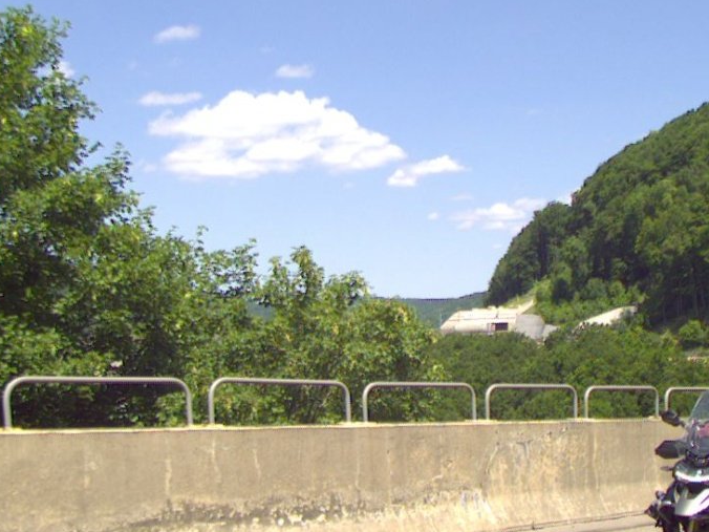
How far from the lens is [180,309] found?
15.5m

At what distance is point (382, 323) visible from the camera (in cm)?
1679

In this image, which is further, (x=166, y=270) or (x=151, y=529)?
(x=166, y=270)

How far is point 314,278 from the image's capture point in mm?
17183

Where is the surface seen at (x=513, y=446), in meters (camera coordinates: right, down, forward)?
(1.78, 1.93, 11.53)

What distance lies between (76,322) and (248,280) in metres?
3.41

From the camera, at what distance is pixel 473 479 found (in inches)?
434

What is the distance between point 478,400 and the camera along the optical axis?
11.4 m

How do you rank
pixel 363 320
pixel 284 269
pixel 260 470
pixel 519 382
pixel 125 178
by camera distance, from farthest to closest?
pixel 284 269
pixel 363 320
pixel 125 178
pixel 519 382
pixel 260 470

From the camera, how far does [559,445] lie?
12135mm

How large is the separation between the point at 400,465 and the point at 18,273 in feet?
33.8

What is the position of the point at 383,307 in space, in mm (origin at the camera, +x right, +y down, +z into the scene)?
(441, 646, 16519)

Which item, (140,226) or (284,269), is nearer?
(140,226)

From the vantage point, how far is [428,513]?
1041 cm

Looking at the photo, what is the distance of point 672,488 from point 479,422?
4.87 m

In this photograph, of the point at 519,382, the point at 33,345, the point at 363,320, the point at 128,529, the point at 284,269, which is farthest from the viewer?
the point at 284,269

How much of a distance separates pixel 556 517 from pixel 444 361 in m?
7.22

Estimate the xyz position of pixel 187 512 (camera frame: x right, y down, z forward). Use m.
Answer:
(-1.41, 1.99, 8.56)

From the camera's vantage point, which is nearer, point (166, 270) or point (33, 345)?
point (33, 345)

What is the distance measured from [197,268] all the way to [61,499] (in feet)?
28.0

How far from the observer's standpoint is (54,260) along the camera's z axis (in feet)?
48.1

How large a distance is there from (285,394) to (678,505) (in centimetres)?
1194

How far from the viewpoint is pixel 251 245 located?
1731 centimetres
